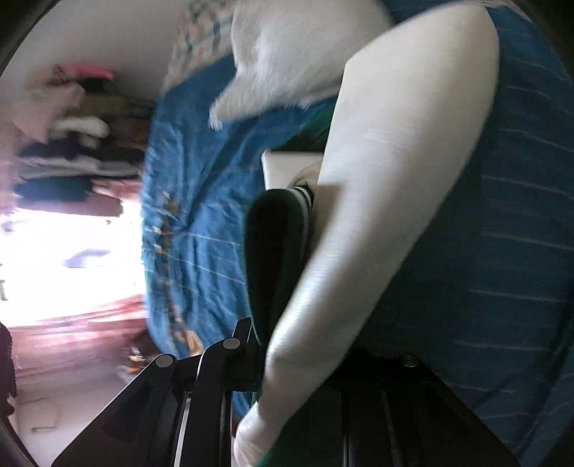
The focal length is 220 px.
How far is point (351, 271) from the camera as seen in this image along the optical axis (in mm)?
65

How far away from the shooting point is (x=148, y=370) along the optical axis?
64 millimetres

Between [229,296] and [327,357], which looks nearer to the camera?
[327,357]

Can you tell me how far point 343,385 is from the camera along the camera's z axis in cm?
6.7

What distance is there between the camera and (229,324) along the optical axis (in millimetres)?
389

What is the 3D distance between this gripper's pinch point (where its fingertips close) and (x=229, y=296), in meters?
0.283

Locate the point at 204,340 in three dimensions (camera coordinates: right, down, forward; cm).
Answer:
(-18.9, 22.1, 44.6)

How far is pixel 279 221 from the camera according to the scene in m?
0.078

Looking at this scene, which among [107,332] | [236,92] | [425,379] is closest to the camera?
[425,379]

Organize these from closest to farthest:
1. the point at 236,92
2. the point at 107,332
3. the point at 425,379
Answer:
the point at 425,379 < the point at 236,92 < the point at 107,332

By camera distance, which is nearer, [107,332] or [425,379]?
[425,379]

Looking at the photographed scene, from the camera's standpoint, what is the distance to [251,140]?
1.128 feet

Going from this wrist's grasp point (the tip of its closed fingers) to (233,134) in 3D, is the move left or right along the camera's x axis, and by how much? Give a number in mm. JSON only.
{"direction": "left", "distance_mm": 100}

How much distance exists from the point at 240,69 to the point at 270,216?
0.360 metres

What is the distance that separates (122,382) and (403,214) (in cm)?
229.6

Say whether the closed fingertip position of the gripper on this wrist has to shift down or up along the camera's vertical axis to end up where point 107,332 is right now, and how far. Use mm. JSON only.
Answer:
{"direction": "down", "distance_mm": 772}

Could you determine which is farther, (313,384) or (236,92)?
(236,92)

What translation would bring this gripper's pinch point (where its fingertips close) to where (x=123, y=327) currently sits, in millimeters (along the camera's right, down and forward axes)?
(-1500, 739, 1382)

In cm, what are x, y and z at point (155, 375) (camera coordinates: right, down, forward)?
(-5.0, 5.1, 6.2)

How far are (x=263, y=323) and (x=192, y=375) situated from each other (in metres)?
0.037

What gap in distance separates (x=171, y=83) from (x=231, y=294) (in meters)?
0.738

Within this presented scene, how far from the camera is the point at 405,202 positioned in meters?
0.061

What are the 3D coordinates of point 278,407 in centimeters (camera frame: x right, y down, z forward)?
(-0.3, 6.5, 7.0)

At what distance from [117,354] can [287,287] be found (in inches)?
87.95

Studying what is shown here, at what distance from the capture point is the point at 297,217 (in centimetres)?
7.7

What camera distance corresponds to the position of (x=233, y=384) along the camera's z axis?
7.0 centimetres

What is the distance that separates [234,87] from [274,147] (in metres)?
0.136
